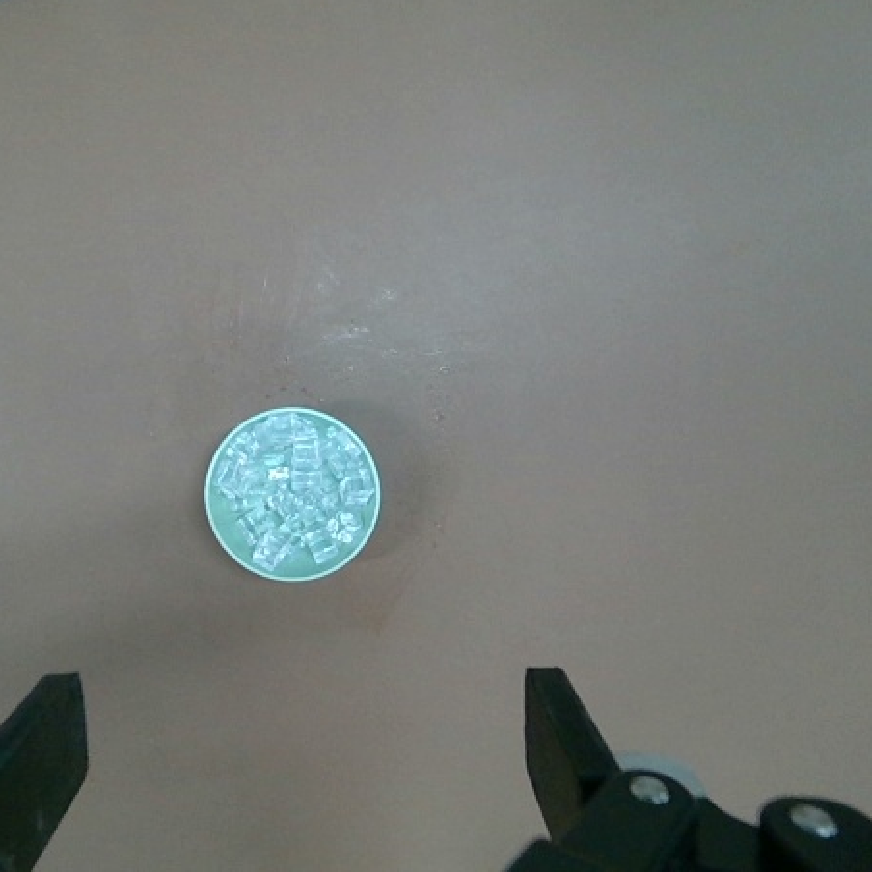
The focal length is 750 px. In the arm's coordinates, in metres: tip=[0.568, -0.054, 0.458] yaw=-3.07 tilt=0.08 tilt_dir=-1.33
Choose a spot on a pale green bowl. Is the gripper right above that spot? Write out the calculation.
Pale green bowl: pixel (301, 568)
Spot straight below the gripper: (344, 471)
Error right in the image ~ -0.035 m
Error up in the image ~ -0.076 m
Image right, in the arm's axes = (cos(yaw), sin(yaw)) = (cos(-3.07), sin(-3.07)) = (-0.997, -0.072)
Image up, in the arm's axes = (-sin(yaw), cos(yaw)) = (0.072, -0.997)
Move = error right * image right + error up * image up = -0.035 * (-0.997, -0.072) + (-0.076) * (0.072, -0.997) = (0.029, 0.078) m
New position = tip + move = (0.568, -0.054) + (0.029, 0.078) = (0.597, 0.024) m
Distance to move = sqrt(0.029**2 + 0.078**2) = 0.083 m
Lined up (within 0.02 m)? 0.083 >= 0.02, so no
